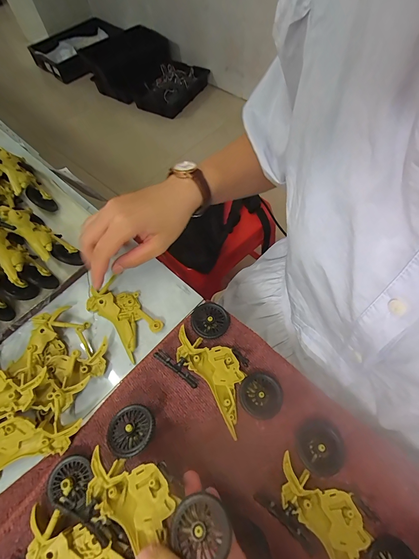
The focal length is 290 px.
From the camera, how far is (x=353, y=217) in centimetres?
20.1

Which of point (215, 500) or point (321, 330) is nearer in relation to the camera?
point (215, 500)

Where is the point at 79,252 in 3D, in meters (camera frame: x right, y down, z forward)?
(-0.149, -0.031, 0.330)

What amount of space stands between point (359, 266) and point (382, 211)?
1.63 inches

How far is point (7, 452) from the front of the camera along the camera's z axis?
0.239m

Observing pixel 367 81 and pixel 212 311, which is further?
pixel 212 311

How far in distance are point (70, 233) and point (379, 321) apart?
1.108 ft

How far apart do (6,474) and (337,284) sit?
322 millimetres

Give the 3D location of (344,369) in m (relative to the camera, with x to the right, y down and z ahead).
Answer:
(0.136, 0.090, 0.289)

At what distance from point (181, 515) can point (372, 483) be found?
15.5cm

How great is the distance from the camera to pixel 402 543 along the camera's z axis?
20.8cm

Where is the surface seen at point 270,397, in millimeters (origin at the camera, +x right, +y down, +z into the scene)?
(54, 105, 256)

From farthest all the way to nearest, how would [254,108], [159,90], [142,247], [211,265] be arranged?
[159,90], [211,265], [254,108], [142,247]

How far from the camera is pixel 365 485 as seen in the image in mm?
227

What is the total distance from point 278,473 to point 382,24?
0.309 m

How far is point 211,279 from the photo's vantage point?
2.458 ft

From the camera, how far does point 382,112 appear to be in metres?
0.165

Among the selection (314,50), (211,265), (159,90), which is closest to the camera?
(314,50)

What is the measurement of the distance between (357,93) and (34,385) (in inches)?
12.61

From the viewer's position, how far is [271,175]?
0.325 m

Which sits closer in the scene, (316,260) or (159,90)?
(316,260)

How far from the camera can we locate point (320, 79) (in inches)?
7.72

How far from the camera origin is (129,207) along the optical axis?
270mm
